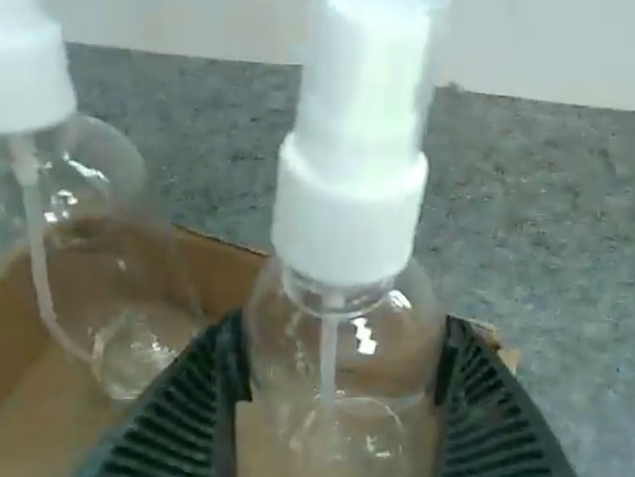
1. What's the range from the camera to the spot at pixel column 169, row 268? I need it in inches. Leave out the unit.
7.1
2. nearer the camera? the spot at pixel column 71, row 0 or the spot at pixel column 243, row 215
spot at pixel column 243, row 215
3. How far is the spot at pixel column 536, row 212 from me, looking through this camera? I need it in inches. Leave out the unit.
9.1
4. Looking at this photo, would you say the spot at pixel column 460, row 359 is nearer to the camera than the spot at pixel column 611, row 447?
yes
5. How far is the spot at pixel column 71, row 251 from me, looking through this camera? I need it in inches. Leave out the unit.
5.5
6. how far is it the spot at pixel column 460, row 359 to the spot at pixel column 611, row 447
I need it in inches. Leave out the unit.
4.0
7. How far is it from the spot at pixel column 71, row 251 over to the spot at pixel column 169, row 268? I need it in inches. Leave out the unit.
1.7
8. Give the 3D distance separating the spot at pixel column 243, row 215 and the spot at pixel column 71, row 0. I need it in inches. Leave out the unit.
6.1
